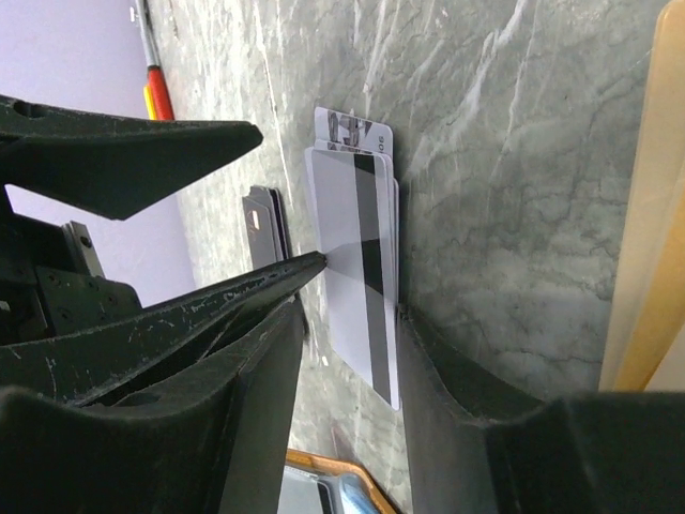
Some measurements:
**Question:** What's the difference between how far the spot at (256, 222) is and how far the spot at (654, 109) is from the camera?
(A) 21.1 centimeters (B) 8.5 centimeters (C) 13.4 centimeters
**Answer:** A

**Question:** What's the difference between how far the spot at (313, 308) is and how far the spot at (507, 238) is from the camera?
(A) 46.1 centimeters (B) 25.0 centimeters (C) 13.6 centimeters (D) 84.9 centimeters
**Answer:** C

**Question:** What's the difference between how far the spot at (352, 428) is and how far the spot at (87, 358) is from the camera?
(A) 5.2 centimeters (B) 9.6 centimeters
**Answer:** B

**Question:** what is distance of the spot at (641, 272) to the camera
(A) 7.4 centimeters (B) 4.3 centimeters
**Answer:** A

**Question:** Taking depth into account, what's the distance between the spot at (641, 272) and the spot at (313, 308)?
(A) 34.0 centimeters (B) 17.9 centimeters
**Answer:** B

